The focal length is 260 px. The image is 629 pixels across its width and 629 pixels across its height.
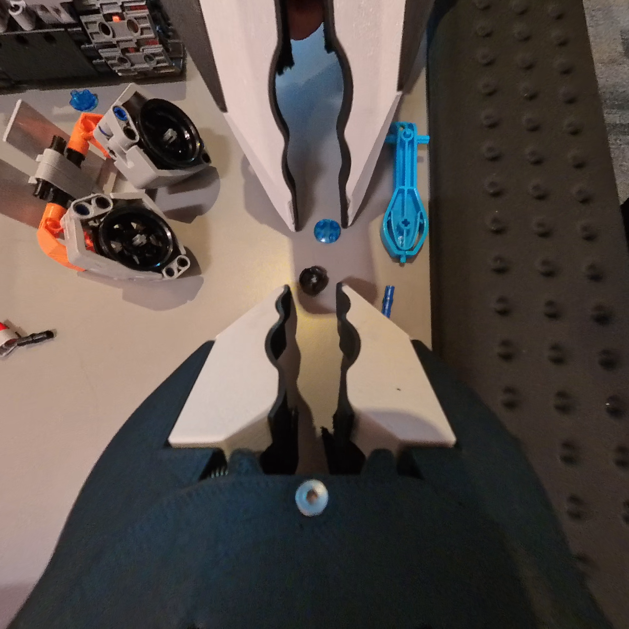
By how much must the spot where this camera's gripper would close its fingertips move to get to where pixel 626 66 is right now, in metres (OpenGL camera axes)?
(1.297, 1.015, -0.945)

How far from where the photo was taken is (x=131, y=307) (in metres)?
0.154

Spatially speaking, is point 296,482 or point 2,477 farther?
point 2,477

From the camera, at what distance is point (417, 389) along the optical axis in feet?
0.247

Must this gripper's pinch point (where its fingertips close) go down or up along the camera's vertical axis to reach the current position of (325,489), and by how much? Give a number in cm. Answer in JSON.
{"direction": "down", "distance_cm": 4.9}

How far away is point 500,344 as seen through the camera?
12.7cm

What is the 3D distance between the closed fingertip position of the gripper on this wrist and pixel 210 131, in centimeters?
13.1

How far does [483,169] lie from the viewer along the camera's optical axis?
0.146m

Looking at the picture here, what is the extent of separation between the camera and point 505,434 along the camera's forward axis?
0.064 metres

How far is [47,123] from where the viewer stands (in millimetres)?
133

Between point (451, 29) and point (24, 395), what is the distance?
1.096 ft

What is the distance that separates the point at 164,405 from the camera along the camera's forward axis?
0.071 meters

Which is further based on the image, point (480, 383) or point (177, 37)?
point (177, 37)

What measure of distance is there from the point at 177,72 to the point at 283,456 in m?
0.258

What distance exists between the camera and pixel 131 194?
12.3 cm

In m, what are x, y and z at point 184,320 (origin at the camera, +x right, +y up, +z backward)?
(-0.075, -0.004, -0.153)

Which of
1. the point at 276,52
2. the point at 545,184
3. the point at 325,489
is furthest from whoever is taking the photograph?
the point at 545,184

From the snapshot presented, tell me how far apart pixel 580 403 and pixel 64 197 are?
268 mm

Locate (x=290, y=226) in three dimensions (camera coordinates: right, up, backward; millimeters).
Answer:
(-14, 52, -154)

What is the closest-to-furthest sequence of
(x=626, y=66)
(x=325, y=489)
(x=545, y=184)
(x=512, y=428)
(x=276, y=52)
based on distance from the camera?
(x=325, y=489) → (x=276, y=52) → (x=512, y=428) → (x=545, y=184) → (x=626, y=66)

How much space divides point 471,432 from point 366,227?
128mm

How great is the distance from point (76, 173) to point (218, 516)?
0.579 ft

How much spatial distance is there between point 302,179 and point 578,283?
161 millimetres

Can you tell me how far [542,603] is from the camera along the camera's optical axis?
0.038 metres

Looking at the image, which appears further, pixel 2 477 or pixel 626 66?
pixel 626 66

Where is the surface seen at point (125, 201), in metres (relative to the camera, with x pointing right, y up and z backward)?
(-0.090, 0.054, -0.126)

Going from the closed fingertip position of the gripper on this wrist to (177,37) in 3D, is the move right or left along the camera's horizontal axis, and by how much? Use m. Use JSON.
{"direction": "left", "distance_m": 0.090}
